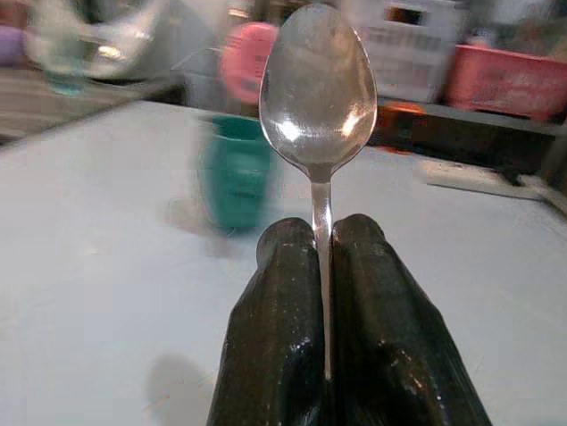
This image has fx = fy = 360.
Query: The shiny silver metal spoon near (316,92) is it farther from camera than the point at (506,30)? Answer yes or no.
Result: no
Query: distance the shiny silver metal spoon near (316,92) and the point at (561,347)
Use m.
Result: 0.277 m
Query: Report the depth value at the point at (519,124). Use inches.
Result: 31.3 in
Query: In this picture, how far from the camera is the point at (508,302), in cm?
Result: 30.8 cm
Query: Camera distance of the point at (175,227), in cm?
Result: 33.2 cm
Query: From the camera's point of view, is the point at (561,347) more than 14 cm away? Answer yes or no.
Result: yes
